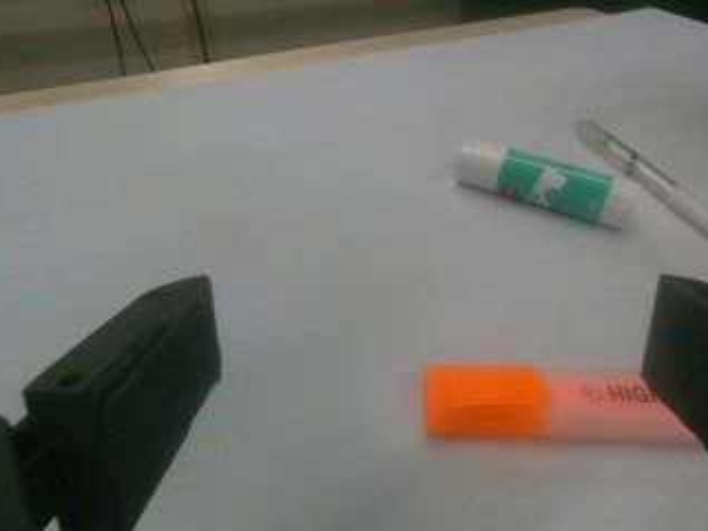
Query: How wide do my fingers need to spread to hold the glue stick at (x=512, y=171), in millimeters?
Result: Roughly 25 mm.
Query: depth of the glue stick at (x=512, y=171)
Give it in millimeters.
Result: Roughly 263 mm.
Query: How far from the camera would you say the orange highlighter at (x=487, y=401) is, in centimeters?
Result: Roughly 16.2 cm.
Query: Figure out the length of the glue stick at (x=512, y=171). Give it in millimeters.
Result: Roughly 94 mm.
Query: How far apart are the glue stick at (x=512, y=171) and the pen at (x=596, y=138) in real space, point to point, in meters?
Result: Roughly 0.100 m.
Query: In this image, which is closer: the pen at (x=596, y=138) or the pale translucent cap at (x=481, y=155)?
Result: The pale translucent cap.
